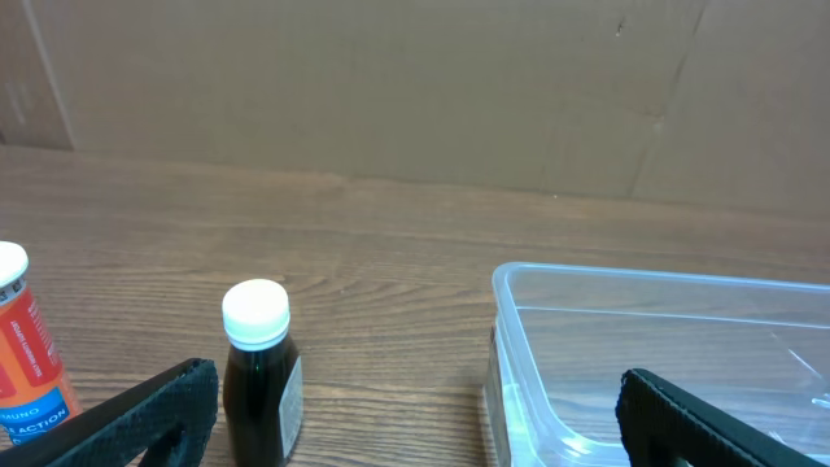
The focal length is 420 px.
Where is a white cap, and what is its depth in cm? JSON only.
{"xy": [254, 302], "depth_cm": 20.0}
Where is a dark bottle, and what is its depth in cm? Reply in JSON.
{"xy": [263, 374], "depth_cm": 19.9}
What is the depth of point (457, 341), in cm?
34.3
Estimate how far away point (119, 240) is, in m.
0.413
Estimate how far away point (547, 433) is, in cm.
18.0
